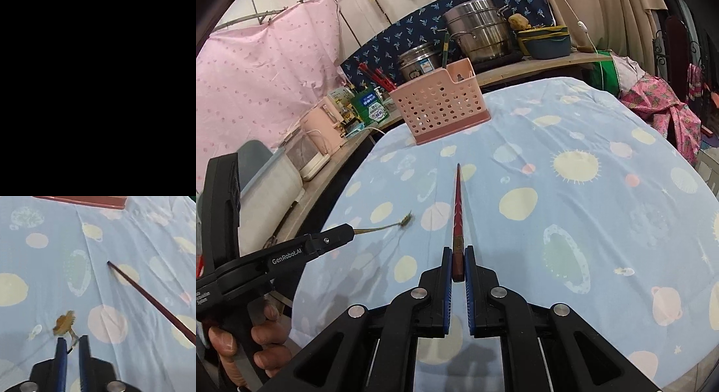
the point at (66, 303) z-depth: 0.244 m
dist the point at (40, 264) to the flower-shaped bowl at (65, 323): 0.083 m
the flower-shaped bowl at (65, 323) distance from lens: 0.228 m
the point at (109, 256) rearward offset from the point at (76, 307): 0.066 m
